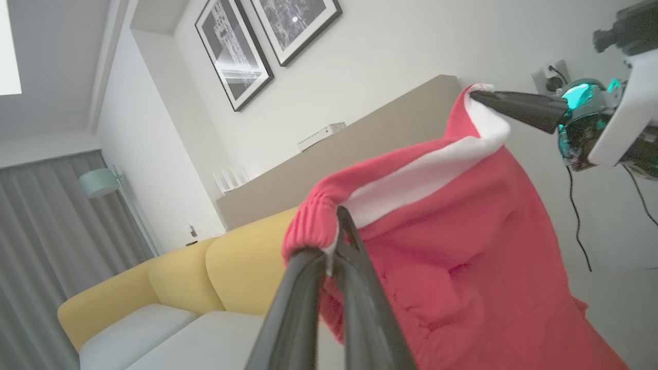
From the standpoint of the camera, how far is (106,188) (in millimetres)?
2404

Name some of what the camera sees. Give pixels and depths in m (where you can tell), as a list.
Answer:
- garment (462,247)
- beige ledge (370,144): 0.896 m

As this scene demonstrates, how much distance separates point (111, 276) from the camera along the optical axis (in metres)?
2.662

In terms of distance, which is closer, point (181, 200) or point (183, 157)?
point (183, 157)

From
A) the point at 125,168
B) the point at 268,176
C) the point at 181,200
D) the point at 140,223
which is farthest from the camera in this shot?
the point at 140,223

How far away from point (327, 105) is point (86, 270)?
3118 mm

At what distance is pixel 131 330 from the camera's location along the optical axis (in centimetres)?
150.2

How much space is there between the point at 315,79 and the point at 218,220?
1126mm

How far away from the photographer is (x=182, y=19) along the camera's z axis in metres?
1.658

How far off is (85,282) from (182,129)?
2.234 m

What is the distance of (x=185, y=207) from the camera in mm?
1958

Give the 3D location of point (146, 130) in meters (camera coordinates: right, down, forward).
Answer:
(-1.421, -0.511, 1.909)

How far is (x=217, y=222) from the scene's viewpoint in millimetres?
1736

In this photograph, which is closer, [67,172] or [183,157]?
[183,157]

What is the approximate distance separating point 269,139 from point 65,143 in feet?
9.014

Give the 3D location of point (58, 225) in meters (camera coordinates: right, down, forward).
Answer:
(-2.800, 0.313, 2.450)

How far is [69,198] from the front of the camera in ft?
8.426

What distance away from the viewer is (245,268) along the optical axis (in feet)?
3.509
